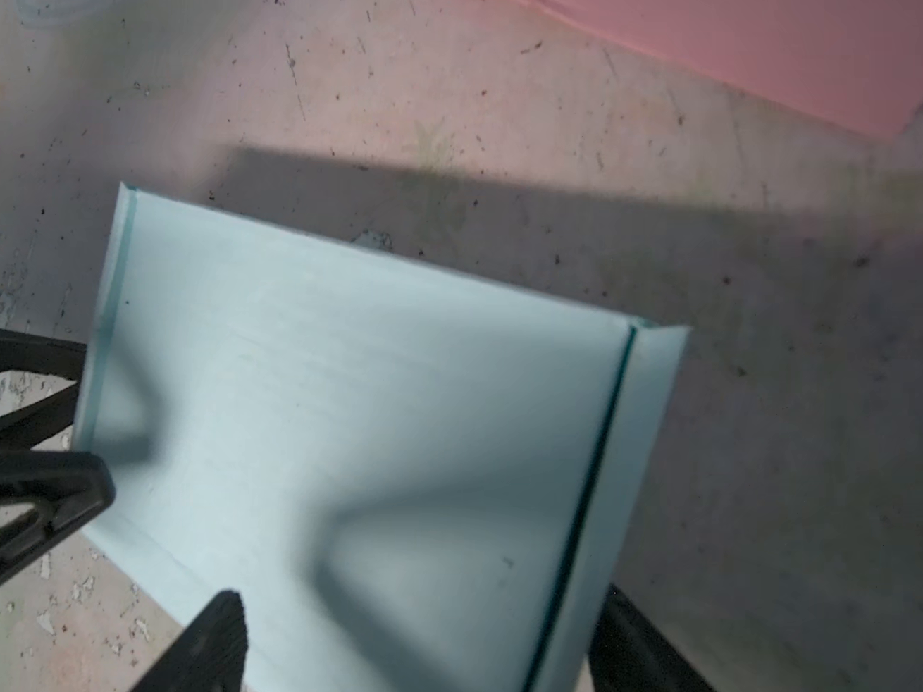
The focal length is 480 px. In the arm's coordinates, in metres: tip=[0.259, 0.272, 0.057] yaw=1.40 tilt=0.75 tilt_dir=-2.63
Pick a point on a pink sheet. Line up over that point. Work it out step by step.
Pink sheet: pixel (826, 10)
Where the gripper would land: (405, 610)
Error right in the image: about 0.080 m
Error up in the image: about 0.116 m
Image right, in the arm's axes = (cos(yaw), sin(yaw)) = (cos(1.40), sin(1.40)) = (0.170, 0.985)
Image up, in the arm's axes = (-sin(yaw), cos(yaw)) = (-0.985, 0.170)
Move = error right * image right + error up * image up = 0.080 * (0.170, 0.985) + 0.116 * (-0.985, 0.170) = (-0.101, 0.099) m
New position = tip + move = (0.259, 0.272) + (-0.101, 0.099) = (0.158, 0.371) m
Length of the move = sqrt((-0.101)^2 + 0.099^2) = 0.141 m
Already lined up (within 0.02 m)? 0.141 >= 0.02, so no
